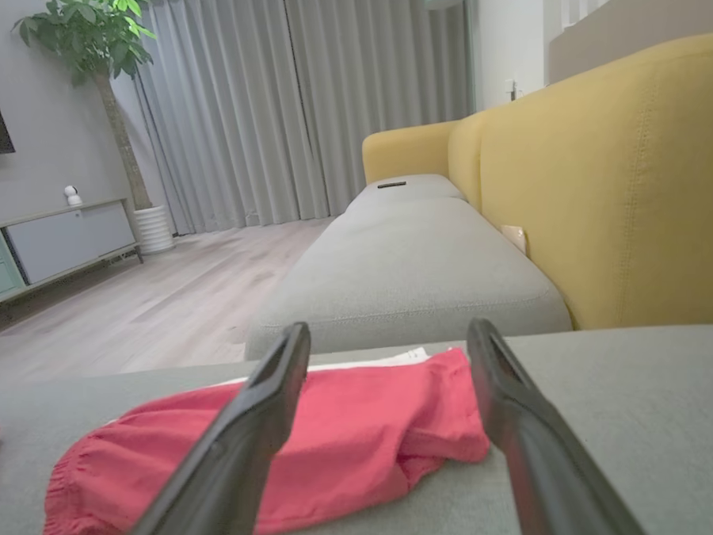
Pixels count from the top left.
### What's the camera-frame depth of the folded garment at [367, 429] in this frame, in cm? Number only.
23.4

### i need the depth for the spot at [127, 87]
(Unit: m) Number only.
3.656

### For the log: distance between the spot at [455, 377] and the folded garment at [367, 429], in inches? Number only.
4.3

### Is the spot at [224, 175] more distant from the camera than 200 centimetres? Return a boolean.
true

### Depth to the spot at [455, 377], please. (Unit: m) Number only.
0.311

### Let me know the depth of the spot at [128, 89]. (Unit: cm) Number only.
367.3

